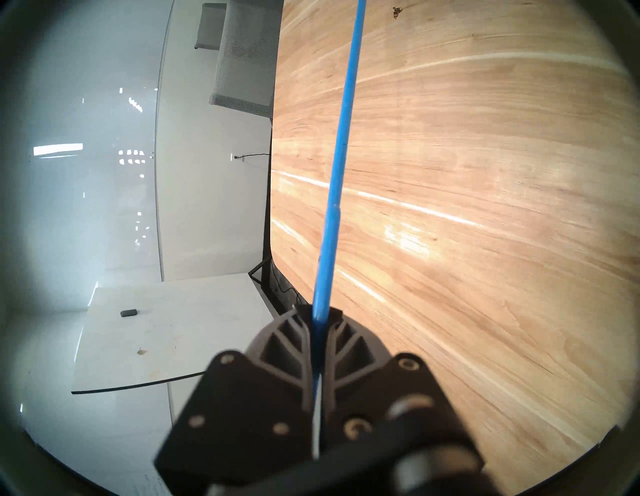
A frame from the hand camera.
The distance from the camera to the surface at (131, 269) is two hundred nineteen centimetres.
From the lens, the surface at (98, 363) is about one hundred twenty-seven centimetres away.
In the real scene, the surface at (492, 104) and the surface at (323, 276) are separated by twenty-eight centimetres, point to point.
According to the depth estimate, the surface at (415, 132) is thirty-three centimetres from the camera.
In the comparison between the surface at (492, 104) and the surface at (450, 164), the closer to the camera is the surface at (492, 104).
